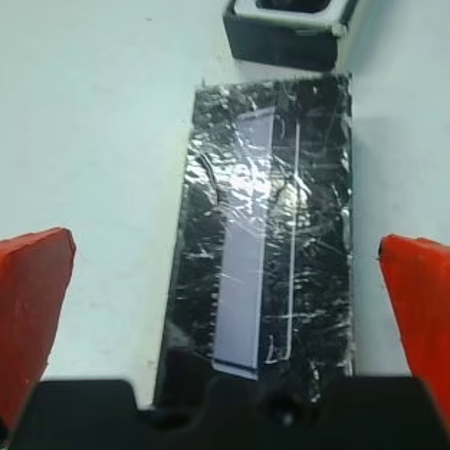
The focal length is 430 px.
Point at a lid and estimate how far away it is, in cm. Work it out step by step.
Pixel: (271, 210)
Endpoints: (176, 243), (351, 243)
Apparent size = 351 - 176 = 175 px
Actual size ~ 5.2 cm
Distance from the camera = focal length * actual size / apparent size = 430 * 5.2 / 175 = 12.8 cm
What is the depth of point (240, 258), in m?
0.127
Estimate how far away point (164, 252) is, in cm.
15.9
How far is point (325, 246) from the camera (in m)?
0.121
